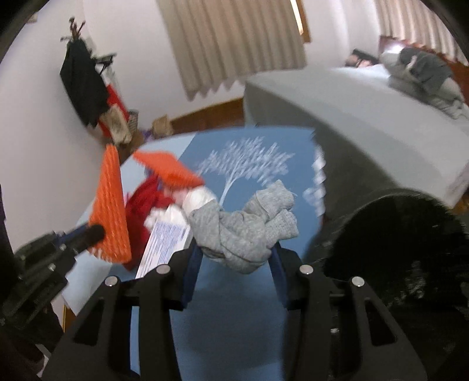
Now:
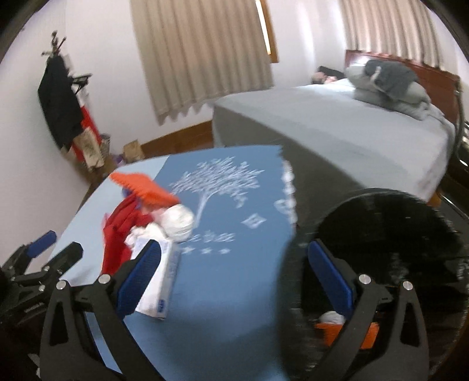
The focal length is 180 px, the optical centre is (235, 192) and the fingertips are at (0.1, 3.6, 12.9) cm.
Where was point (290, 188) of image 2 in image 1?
[320, 176]
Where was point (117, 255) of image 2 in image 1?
[135, 238]
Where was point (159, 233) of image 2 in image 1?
[180, 216]
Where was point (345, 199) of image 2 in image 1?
[376, 197]
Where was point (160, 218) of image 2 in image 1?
[181, 201]
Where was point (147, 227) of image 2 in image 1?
[167, 209]
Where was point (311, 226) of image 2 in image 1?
[338, 223]
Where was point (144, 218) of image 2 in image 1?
[165, 200]
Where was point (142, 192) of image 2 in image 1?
[163, 172]
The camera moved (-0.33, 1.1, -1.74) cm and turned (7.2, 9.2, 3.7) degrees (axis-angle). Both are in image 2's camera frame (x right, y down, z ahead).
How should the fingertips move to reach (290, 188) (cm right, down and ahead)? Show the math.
Match in image 1: (320, 176)
Lens distortion: small
Without the rotation = (320, 176) rotated by (-7.2, -9.2, -3.7) degrees = (286, 195)
Disparity in y = 195 - 188 = 7 px, too small to triangulate
Depth ~ 34.9 cm
Right of the camera ~ 10.8 cm
Down from the camera ~ -0.9 cm
Offset = (right, down, depth) - fingertips = (10.8, -0.9, 34.9) - (0.1, 3.6, 12.9) = (10.7, -4.5, 22.0) cm
Is that point where the fingertips would close? no
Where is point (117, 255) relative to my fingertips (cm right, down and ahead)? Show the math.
Match in image 1: (135, 238)
Lens distortion: too large to triangulate
Depth ~ 20.9 cm
Right of the camera ~ -17.4 cm
Down from the camera ~ 9.3 cm
Offset = (right, down, depth) - fingertips = (-17.4, 9.3, 20.9) - (0.1, 3.6, 12.9) = (-17.5, 5.7, 8.0) cm
Is that point where the fingertips would close? no
